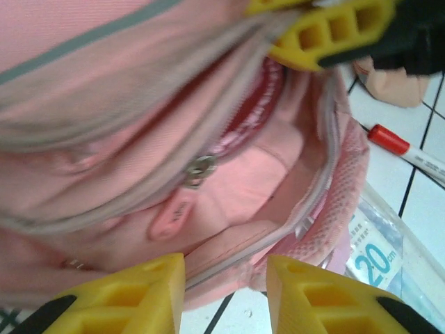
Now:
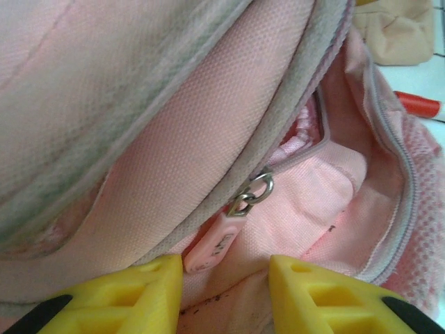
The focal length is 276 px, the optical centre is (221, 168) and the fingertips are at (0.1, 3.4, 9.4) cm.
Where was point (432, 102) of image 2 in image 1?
[403, 142]
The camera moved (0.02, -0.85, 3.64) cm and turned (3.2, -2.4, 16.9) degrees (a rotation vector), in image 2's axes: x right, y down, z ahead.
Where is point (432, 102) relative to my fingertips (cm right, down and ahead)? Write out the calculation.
In image 1: (403, 142)
Lens distortion: small
Corrected for the turn = (403, 142) rotated by (-3.2, 2.4, -16.9) degrees = (404, 102)
Parallax in x = 404 − 432 = -28 px
Pixels from centre = 404 − 221 = 183 px
Depth = (focal length × move right − pixels from centre × move ahead) / parallax = (276 × 0.02 − 183 × 3.64) / (-28) = (5.52 − 666.12) / (-28) = -660.6 / (-28) = 23.6 cm
Right of the camera ≈ 18.3 cm
Down from the camera ≈ -5.7 cm
Offset = (right, down, depth) − fingertips = (18.3, -5.7, 23.6) − (0.1, 3.4, 9.4) = (18.2, -9.1, 14.2) cm
Would the fingertips close on that exact spot? no
